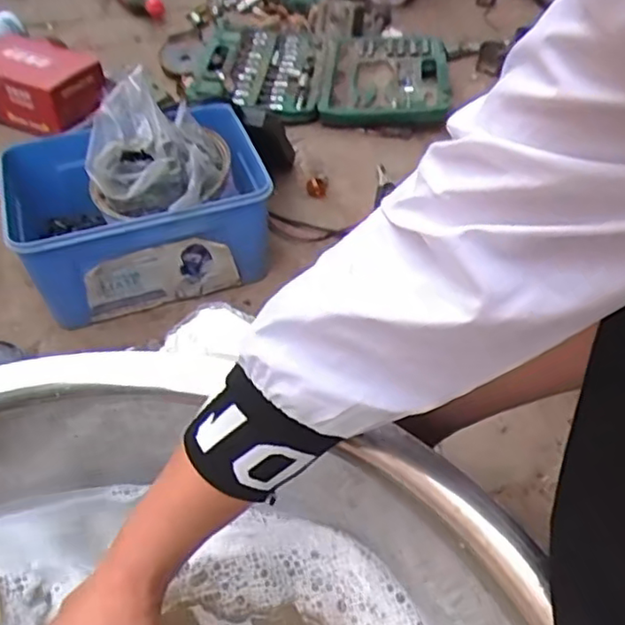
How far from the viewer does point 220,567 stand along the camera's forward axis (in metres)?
0.461

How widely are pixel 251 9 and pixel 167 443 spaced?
855mm

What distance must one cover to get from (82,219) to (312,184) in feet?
0.948

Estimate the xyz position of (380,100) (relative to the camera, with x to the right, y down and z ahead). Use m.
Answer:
(0.100, -0.314, 0.958)

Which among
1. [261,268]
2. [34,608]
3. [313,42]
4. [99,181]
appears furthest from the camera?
[313,42]

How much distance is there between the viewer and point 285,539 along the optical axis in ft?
1.551

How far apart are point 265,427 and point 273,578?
179 mm

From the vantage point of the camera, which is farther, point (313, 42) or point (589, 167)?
point (313, 42)

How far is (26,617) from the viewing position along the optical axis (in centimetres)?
44.3

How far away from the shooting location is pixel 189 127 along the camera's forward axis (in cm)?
66.4

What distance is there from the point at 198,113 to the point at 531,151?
1.662 feet

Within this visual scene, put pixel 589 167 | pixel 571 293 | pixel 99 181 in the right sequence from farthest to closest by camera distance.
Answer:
pixel 99 181, pixel 571 293, pixel 589 167

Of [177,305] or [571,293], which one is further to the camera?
[177,305]

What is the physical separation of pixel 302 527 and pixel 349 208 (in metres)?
0.501

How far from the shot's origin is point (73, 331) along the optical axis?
66.8cm

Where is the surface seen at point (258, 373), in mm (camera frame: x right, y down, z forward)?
(-27, 31, 329)

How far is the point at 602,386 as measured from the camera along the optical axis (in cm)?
31.2

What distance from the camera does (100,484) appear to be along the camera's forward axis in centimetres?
49.9

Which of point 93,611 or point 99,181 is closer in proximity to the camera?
point 93,611

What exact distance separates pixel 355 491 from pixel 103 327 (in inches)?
12.57

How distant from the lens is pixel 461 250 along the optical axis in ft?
0.861

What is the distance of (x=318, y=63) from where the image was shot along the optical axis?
1.017 meters

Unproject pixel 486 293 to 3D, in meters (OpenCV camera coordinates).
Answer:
(0.070, -0.008, 0.260)
